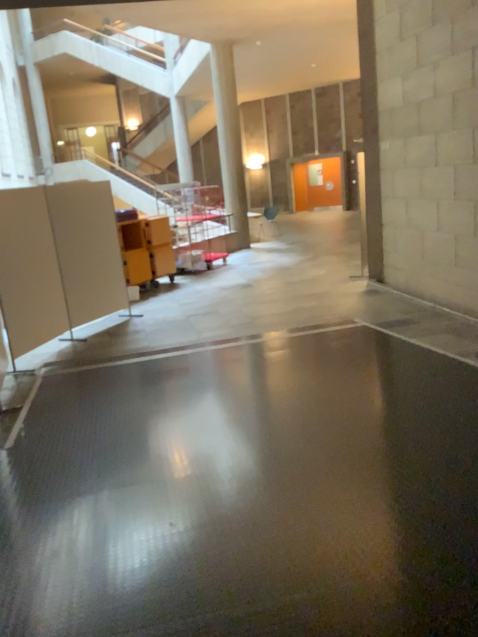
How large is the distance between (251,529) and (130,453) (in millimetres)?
1284

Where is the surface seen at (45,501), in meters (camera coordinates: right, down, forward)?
(-1.04, 0.98, 3.15)

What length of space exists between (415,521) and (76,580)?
4.77 ft

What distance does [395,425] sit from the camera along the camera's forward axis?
142 inches

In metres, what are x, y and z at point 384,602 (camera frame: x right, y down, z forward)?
(0.51, 1.00, 2.08)

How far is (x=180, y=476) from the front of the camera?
10.8 ft

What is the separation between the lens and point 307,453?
11.1 ft

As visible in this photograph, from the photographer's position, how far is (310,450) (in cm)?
341

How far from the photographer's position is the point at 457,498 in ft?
8.86

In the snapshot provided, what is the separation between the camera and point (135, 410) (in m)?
4.45

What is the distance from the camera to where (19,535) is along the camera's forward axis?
9.28ft

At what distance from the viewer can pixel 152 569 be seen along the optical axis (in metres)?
2.43

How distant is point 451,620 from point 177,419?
2.51m

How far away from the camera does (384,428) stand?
11.9ft

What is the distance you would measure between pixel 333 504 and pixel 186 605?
91 cm

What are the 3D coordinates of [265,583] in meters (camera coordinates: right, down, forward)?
(0.10, 1.01, 2.25)

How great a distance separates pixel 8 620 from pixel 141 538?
0.65 meters
